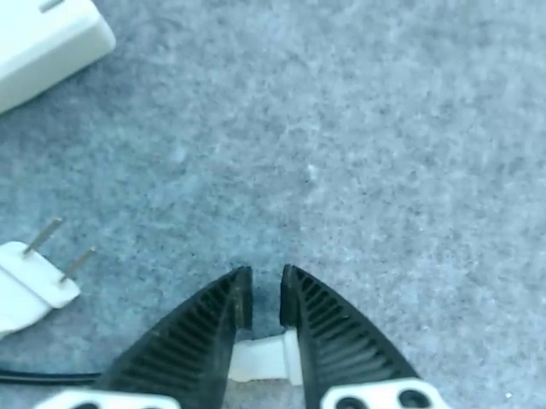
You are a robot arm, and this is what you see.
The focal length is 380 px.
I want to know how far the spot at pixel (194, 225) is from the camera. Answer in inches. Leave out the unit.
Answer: 5.7
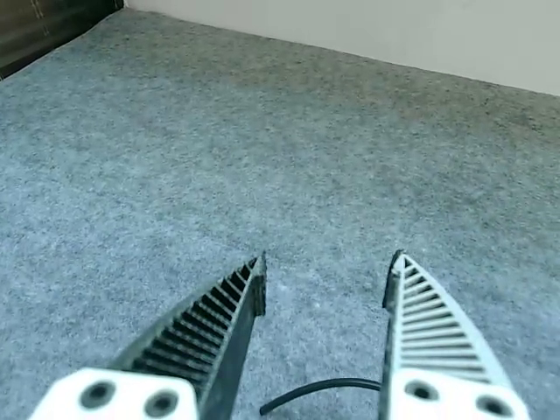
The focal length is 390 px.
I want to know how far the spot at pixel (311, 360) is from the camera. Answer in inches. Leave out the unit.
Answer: 8.7
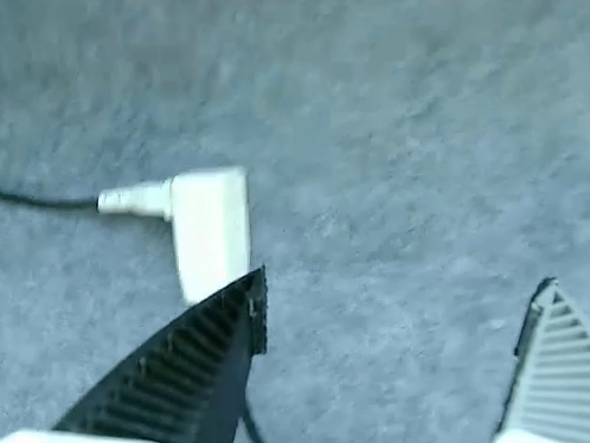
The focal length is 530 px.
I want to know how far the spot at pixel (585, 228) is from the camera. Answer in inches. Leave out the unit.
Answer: 7.8
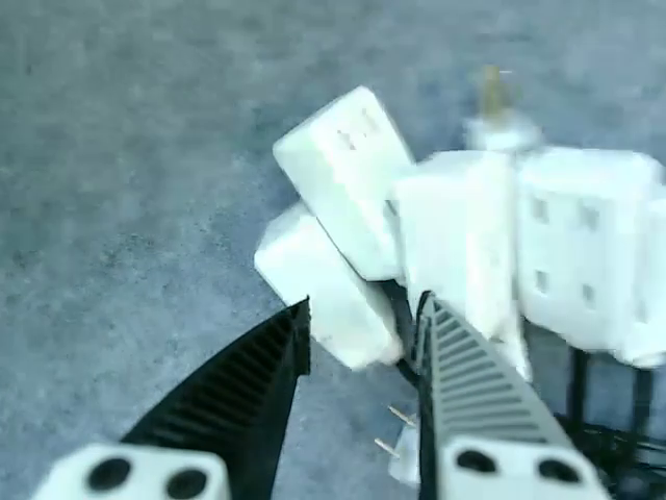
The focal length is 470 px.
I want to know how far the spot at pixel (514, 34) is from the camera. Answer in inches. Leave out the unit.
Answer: 5.5
